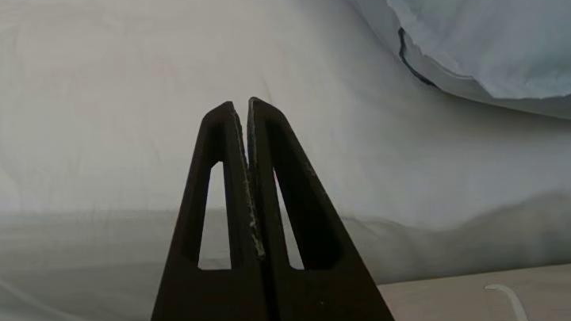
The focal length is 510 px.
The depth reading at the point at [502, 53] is 0.354 metres.
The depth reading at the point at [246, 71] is 0.530 metres.
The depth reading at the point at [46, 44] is 0.531 metres.
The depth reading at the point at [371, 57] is 0.557 metres.
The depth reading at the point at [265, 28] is 0.586 metres.
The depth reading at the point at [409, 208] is 0.484 metres.
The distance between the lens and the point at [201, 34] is 0.570 metres.
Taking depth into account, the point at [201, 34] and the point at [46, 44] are 0.176 metres apart.
